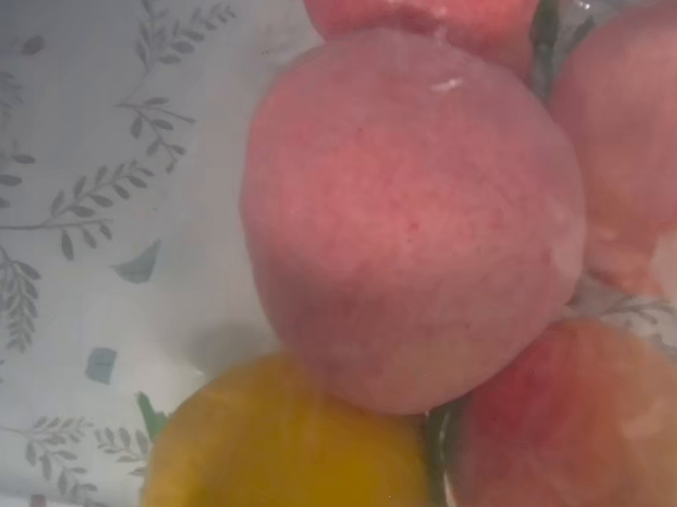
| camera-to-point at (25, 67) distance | 21.3 cm |
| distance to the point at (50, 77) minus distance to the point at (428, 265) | 10.8 cm |
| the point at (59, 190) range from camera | 20.1 cm |
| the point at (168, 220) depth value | 19.1 cm |
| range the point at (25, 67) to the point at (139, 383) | 11.4 cm |
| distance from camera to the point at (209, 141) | 19.3 cm |
